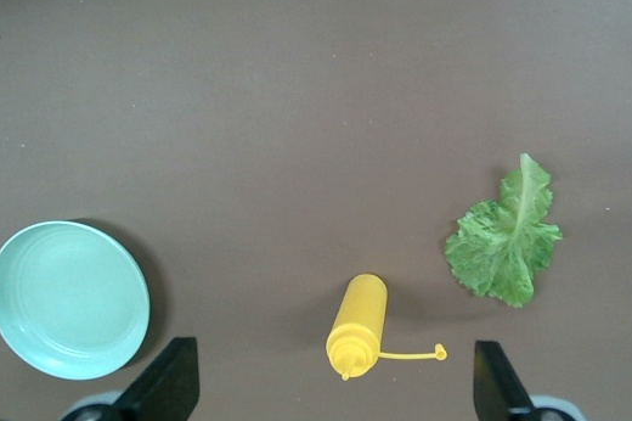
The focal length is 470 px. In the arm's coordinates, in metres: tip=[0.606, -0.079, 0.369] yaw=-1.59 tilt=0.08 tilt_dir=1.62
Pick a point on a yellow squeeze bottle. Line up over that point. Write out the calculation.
Yellow squeeze bottle: pixel (353, 347)
Spot straight below the gripper: (386, 192)
Gap right in the picture ≈ -0.023 m
Gap up in the picture ≈ -0.112 m
Picture right, in the arm's axes = (cos(yaw), sin(yaw)) = (cos(-1.59), sin(-1.59)) = (-0.019, -1.000)
Picture up, in the arm's axes = (-sin(yaw), cos(yaw)) = (1.000, -0.019)
Move = gap right × picture right + gap up × picture up = -0.023 × (-0.019, -1.000) + (-0.112) × (1.000, -0.019) = (-0.112, 0.025) m
Goal = tip + move = (0.606, -0.079) + (-0.112, 0.025) = (0.494, -0.054) m
Length of the move = √((-0.112)² + 0.025²) = 0.115 m
Lined up already (within 0.02 m)? 0.115 ≥ 0.02, so no
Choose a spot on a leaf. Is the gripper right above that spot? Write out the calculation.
Leaf: pixel (502, 245)
Spot straight below the gripper: (386, 192)
Gap right in the picture ≈ 0.127 m
Gap up in the picture ≈ -0.057 m
Picture right, in the arm's axes = (cos(yaw), sin(yaw)) = (cos(-1.59), sin(-1.59)) = (-0.019, -1.000)
Picture up, in the arm's axes = (-sin(yaw), cos(yaw)) = (1.000, -0.019)
Move = gap right × picture right + gap up × picture up = 0.127 × (-0.019, -1.000) + (-0.057) × (1.000, -0.019) = (-0.059, -0.126) m
Goal = tip + move = (0.606, -0.079) + (-0.059, -0.126) = (0.547, -0.205) m
Length of the move = √((-0.059)² + (-0.126)²) = 0.139 m
Lined up (within 0.02 m)? 0.139 ≥ 0.02, so no
